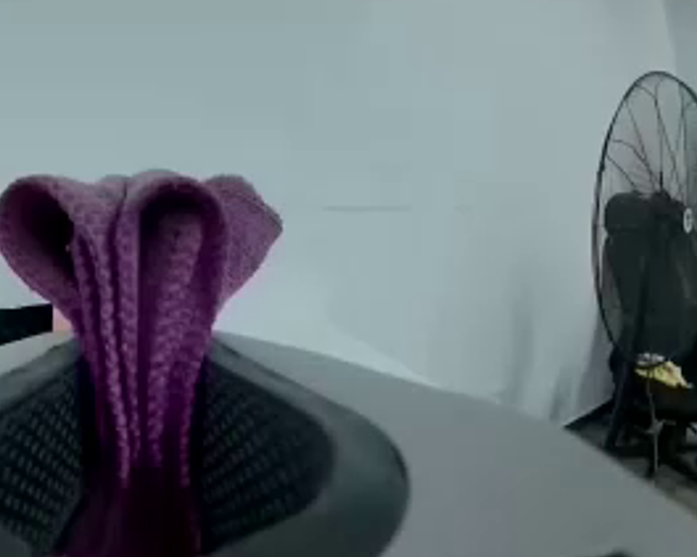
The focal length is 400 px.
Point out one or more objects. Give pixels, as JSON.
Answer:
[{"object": "cloth", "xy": [135, 273]}]

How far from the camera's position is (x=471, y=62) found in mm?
1359

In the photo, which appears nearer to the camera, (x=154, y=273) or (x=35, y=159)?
(x=154, y=273)

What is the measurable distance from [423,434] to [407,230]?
1.244 m

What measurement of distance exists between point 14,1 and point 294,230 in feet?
3.238

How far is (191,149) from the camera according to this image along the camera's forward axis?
91.5cm

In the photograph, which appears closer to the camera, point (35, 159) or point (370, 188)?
point (35, 159)

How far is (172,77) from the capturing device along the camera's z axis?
848 mm

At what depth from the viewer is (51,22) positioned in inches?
25.28

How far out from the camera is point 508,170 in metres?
1.510

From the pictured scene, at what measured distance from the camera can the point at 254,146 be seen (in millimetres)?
1002

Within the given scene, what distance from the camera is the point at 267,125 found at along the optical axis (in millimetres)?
1010

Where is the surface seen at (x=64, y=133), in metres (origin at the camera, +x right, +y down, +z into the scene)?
(-0.652, -0.315, 0.736)

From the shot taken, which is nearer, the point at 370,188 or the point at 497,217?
the point at 370,188

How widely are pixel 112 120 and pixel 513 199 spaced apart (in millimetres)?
1381

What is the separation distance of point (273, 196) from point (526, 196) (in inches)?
39.82

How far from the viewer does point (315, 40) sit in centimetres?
103.8

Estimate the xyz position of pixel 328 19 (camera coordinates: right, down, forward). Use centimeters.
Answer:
(-0.3, -73.6, 104.9)
